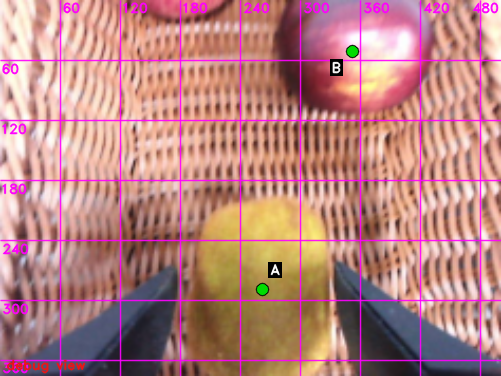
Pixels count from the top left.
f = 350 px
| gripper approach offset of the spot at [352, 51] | 5 centimetres |
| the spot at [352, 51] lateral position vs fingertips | right 4 centimetres |
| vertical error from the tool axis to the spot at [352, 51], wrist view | up 7 centimetres |
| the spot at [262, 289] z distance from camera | 12 centimetres |
